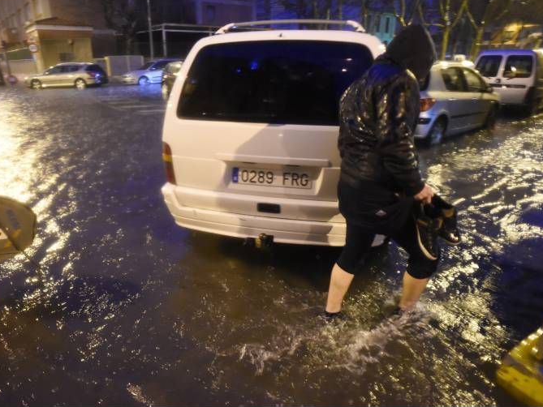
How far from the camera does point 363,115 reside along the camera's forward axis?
2215mm

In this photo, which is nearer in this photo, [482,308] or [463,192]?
[482,308]

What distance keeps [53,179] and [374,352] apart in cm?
530

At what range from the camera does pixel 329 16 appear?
1236 inches

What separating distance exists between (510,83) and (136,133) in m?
9.95

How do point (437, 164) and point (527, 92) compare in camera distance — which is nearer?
point (437, 164)

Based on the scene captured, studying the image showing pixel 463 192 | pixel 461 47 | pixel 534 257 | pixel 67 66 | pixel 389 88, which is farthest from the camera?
pixel 461 47

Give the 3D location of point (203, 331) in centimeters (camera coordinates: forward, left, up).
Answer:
(279, 48, -89)

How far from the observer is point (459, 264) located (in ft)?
12.2

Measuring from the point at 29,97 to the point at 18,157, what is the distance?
13.0 meters

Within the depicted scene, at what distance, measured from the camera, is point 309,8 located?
3262 cm

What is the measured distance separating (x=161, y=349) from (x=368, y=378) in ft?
4.30

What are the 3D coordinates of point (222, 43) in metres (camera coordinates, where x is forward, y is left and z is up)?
(3.18, 0.39, 1.27)

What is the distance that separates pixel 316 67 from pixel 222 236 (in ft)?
6.64

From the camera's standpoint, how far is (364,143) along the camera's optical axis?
2256 millimetres

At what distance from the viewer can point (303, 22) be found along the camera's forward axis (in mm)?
3477

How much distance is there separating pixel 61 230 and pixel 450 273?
391 cm

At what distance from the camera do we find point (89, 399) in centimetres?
222

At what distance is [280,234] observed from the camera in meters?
3.18

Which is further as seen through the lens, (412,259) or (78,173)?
(78,173)

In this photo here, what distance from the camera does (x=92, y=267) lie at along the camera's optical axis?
3609 mm

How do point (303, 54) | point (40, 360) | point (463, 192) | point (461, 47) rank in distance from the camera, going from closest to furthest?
point (40, 360) → point (303, 54) → point (463, 192) → point (461, 47)

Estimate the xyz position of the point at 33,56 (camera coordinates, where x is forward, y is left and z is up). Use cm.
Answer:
(3254, 1970, 1220)
